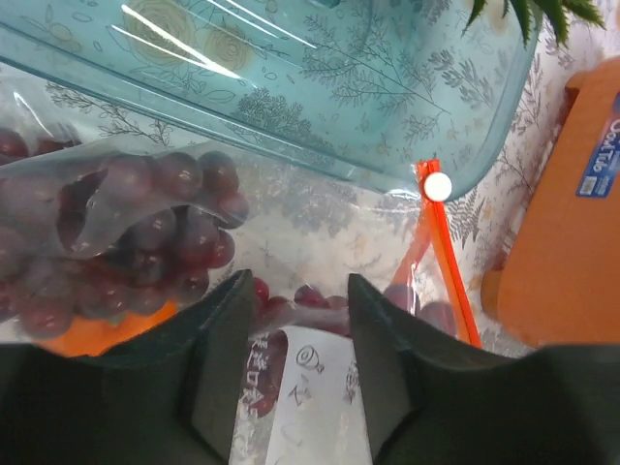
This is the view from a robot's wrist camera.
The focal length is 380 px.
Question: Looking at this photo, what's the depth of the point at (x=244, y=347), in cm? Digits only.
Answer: 14.2

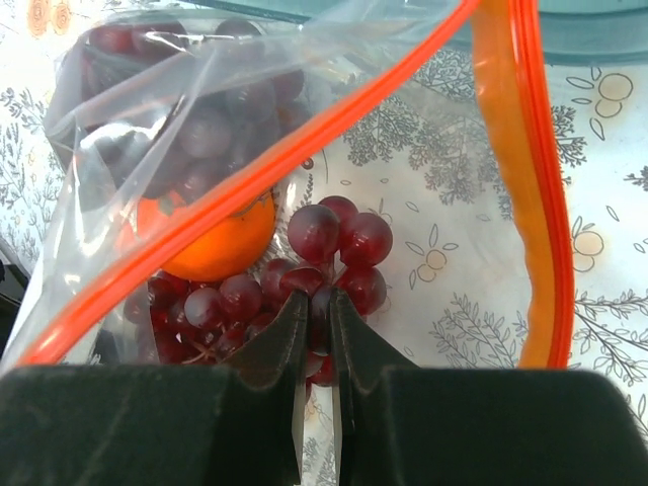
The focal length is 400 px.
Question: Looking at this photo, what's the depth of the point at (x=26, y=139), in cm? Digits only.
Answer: 37.8

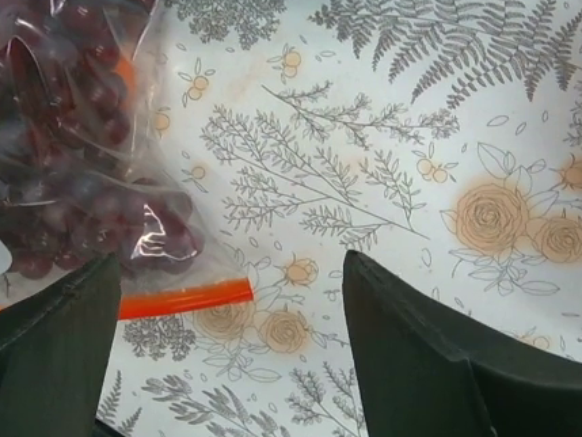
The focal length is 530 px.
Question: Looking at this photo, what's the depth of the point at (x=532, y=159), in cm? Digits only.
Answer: 32.6

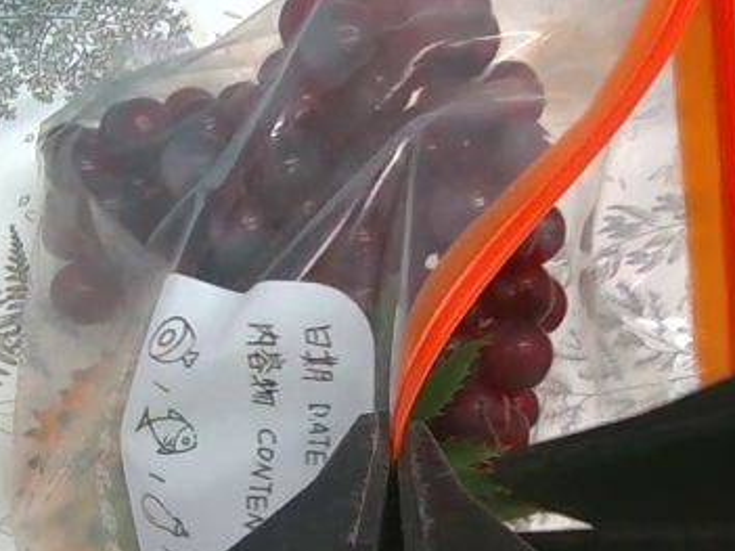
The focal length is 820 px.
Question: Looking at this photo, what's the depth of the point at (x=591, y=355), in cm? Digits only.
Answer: 39.3

